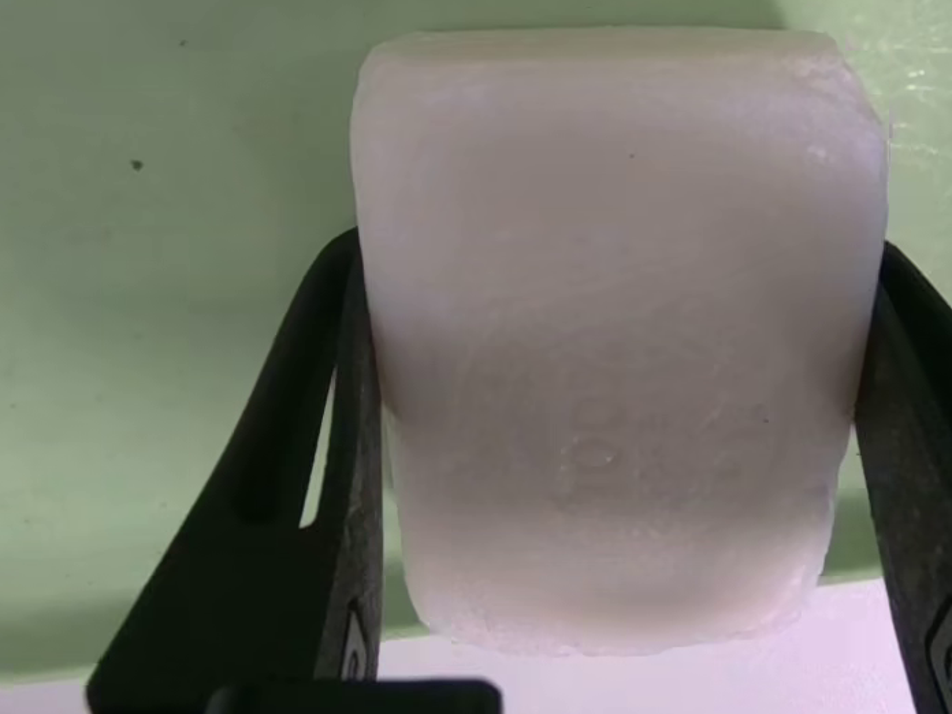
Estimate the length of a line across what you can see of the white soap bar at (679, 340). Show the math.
True size ≈ 6.0 cm
Endpoints: (375, 340), (865, 340)
Apparent size = 865 − 375 = 490 px
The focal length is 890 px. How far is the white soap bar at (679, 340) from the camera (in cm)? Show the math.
Distance = focal length × true size / apparent size = 890 × 6.0 / 490 = 10.9 cm
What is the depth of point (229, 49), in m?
0.116
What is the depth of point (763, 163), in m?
0.096
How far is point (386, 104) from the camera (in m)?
0.096
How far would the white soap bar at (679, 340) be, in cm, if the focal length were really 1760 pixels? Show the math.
Distance = focal length × true size / apparent size = 1760 × 6.0 / 490 = 21.6 cm
